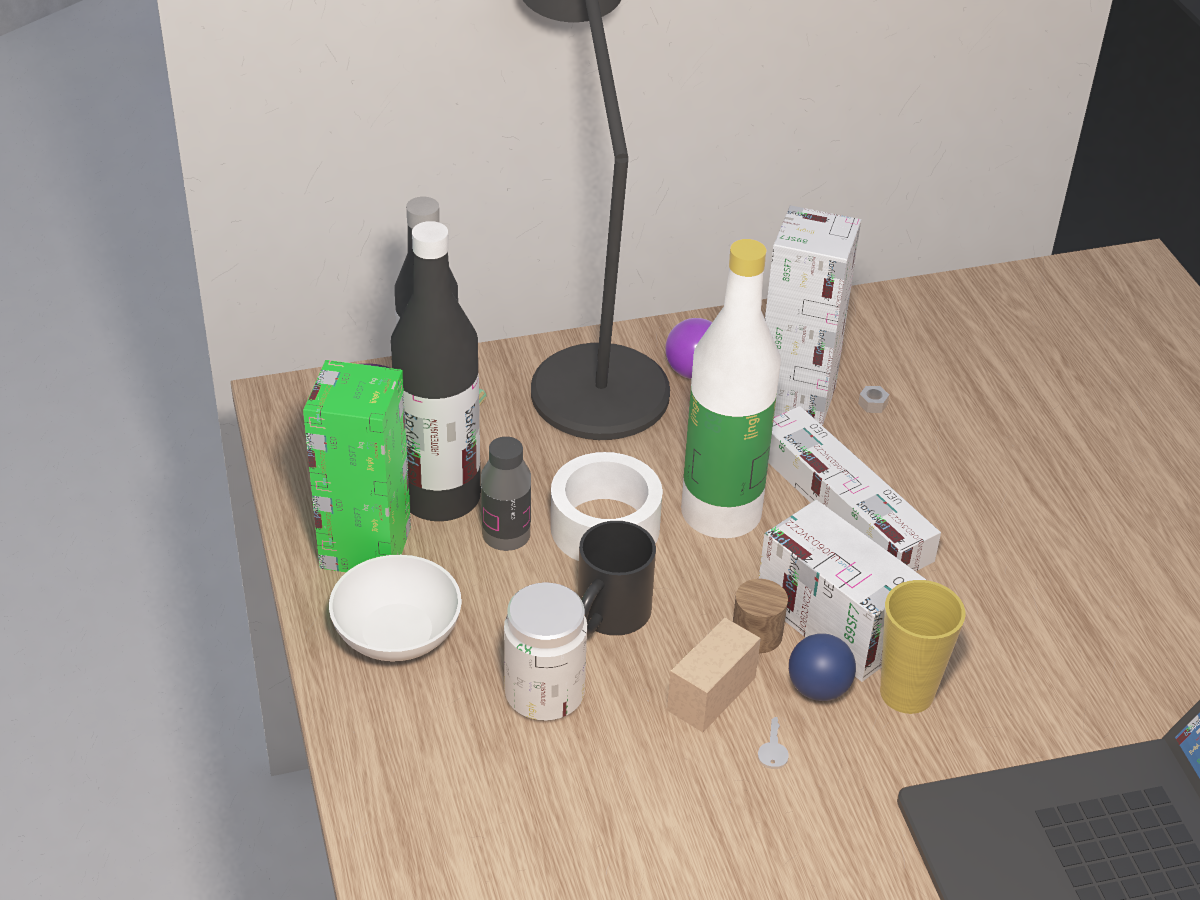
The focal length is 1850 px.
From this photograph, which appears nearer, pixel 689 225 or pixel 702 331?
pixel 702 331

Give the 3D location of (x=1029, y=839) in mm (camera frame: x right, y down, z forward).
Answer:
(338, 306, 1452)

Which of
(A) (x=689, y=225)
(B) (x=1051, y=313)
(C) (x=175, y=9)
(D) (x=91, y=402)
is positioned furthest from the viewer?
(D) (x=91, y=402)

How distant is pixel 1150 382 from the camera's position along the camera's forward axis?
6.201ft

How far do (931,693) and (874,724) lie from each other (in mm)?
54

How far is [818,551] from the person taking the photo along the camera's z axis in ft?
5.177

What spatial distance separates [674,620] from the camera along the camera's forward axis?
1628 millimetres

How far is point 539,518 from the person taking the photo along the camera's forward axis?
5.636 feet

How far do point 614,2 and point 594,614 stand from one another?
614 millimetres

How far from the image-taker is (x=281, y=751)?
8.493 ft

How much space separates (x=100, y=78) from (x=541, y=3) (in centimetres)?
243.7

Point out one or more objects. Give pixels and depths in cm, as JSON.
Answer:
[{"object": "key", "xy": [773, 750], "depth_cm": 152.1}]

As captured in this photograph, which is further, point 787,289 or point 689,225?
point 689,225

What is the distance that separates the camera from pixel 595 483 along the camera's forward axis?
5.657 ft

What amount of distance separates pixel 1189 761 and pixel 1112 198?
1.540 metres

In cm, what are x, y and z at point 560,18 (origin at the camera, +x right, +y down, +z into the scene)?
(-3.8, -41.8, 178.8)

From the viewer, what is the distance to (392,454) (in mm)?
1582

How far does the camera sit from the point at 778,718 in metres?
1.550
